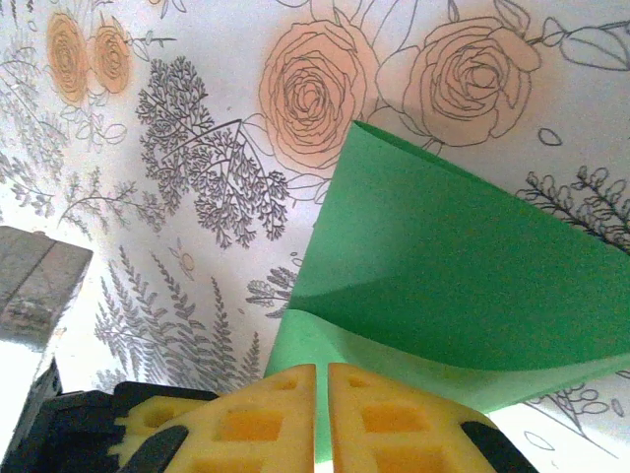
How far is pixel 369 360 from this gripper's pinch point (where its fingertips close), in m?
0.02

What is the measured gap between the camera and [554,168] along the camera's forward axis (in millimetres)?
76

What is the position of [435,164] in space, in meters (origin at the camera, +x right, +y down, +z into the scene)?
(0.025, -0.015, 0.082)

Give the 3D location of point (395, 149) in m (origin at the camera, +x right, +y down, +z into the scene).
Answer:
(0.018, -0.020, 0.087)

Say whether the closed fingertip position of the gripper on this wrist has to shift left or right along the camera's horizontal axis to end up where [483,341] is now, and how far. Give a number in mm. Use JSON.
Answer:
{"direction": "right", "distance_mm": 36}

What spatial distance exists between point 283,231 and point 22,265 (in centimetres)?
6.9

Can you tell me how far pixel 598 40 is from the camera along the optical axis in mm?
68

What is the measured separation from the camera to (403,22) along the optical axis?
8.7 centimetres

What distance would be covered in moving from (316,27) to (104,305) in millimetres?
202

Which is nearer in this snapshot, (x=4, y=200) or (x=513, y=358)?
(x=513, y=358)

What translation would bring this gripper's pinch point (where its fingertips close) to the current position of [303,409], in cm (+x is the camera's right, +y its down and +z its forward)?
(-0.4, -0.5, -2.5)

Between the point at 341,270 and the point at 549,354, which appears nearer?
the point at 549,354

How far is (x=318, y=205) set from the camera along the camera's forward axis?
11.3 centimetres

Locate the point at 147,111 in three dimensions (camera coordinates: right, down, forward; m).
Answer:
(-0.068, -0.050, 0.153)

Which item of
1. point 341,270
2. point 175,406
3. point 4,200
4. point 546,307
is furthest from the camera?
point 4,200

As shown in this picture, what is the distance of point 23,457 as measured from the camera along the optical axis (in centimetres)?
10.7

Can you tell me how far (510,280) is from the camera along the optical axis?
0.08m

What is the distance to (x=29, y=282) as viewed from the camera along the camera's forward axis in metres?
0.08

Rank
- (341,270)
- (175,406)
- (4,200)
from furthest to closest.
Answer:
(4,200) → (175,406) → (341,270)

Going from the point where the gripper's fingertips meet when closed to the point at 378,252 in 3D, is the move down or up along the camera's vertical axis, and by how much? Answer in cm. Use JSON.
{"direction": "up", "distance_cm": 3.2}

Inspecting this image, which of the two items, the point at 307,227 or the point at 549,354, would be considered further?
the point at 307,227

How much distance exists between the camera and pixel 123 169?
0.17 m

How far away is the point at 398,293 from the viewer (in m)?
0.10

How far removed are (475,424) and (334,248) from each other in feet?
0.17

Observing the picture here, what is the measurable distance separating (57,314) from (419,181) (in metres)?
0.08

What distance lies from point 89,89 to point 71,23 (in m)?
0.03

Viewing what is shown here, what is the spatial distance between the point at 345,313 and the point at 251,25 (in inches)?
3.45
